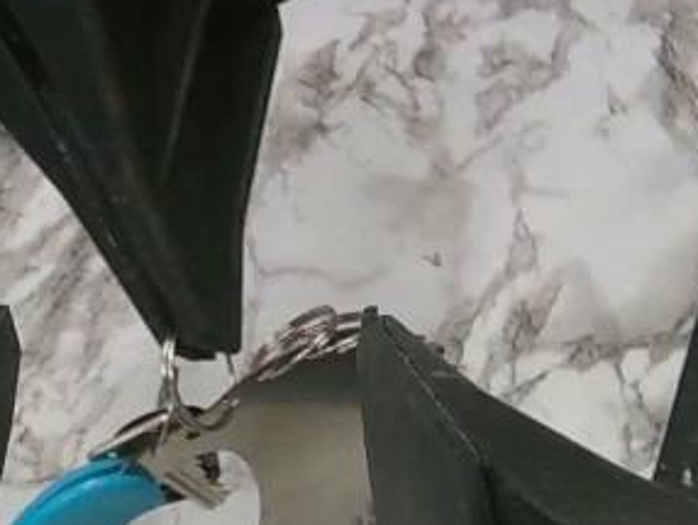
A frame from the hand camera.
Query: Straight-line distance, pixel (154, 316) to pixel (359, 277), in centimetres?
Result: 24.0 cm
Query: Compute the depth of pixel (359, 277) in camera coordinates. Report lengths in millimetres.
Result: 426 mm
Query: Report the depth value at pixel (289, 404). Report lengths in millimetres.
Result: 218 mm
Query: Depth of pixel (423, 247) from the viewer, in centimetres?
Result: 43.5 cm
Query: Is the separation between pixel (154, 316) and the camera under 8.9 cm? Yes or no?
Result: No
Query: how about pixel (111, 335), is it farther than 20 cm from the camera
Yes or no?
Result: Yes
